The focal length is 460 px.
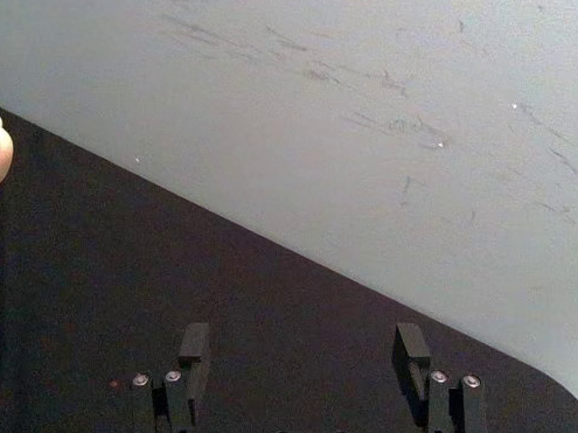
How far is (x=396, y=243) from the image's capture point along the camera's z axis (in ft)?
1.42

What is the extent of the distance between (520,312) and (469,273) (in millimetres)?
59

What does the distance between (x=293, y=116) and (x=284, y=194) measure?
7.7 cm

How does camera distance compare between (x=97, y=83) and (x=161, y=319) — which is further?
(x=97, y=83)

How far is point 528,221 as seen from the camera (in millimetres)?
394

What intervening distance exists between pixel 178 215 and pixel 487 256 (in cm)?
28.5

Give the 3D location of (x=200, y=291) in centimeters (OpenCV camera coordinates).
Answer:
(-6.9, 5.8, 36.1)

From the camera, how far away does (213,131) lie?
17.16 inches

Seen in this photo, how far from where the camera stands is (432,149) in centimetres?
39.0

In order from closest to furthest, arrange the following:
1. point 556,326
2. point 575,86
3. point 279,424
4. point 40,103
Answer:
point 279,424
point 575,86
point 556,326
point 40,103

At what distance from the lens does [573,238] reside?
391 millimetres

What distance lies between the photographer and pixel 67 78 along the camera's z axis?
456mm

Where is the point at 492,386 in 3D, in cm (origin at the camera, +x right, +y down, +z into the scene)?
(16.9, 14.2, 39.1)

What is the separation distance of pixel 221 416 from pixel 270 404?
0.112ft

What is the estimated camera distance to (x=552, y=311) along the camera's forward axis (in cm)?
42.2

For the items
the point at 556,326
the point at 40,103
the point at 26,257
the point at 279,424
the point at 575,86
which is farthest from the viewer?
the point at 40,103

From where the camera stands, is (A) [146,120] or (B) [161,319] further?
(A) [146,120]

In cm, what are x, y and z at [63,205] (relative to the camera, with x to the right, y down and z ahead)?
(-19.0, -0.9, 38.2)

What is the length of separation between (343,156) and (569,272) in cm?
22.0

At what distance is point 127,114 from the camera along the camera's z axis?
0.45 meters

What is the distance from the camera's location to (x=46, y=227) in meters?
0.35

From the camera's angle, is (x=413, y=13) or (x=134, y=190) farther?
(x=134, y=190)

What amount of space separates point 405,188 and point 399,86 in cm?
9.0
